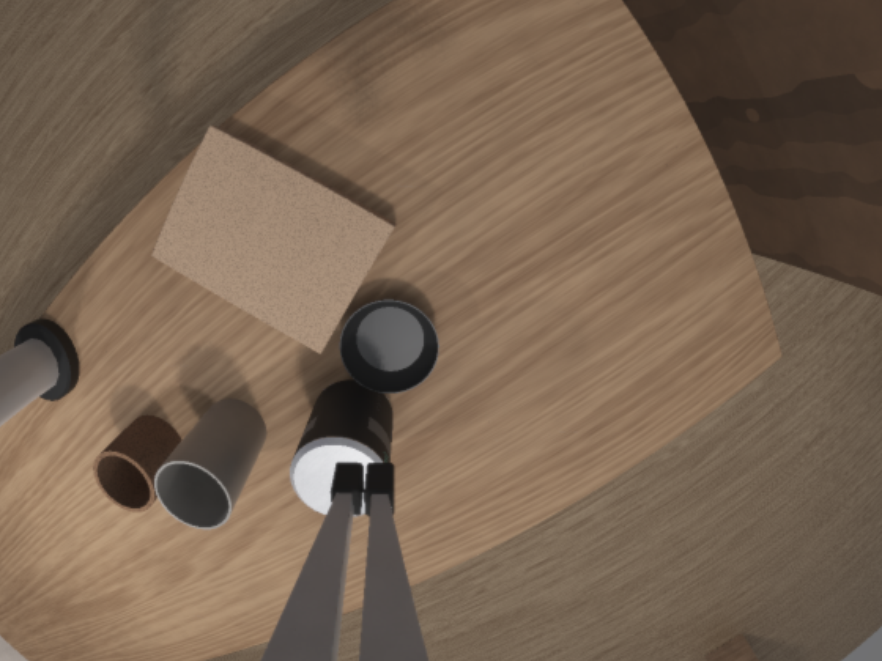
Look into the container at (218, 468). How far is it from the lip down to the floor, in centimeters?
Approx. 11cm
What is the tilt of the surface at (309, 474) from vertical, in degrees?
Approx. 90°
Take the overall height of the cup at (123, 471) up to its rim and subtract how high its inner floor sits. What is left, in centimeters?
Approx. 7cm
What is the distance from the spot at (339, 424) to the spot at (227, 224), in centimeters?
Approx. 18cm
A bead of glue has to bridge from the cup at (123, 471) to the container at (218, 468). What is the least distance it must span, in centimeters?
Approx. 3cm
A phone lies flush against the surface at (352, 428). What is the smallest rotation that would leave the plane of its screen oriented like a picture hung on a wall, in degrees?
Approx. 0°
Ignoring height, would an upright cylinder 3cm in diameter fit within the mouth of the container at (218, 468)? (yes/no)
Yes
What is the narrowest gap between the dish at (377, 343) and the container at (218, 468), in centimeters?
Approx. 11cm
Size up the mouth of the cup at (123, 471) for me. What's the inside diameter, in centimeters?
Approx. 6cm
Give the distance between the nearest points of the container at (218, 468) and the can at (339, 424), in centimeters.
Approx. 5cm
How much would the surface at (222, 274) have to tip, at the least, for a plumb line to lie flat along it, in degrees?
Approx. 90°
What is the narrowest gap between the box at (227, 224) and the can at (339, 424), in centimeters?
Approx. 4cm
